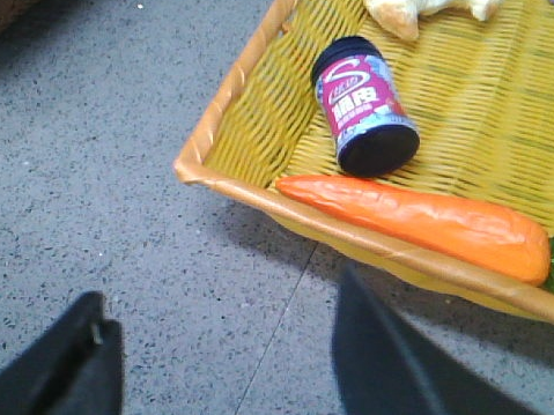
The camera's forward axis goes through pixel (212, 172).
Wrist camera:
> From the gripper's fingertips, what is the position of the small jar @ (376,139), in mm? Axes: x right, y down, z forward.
(89, -51, 204)
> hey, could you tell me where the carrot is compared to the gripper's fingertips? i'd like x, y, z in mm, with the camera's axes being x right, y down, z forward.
(131, -1, 164)
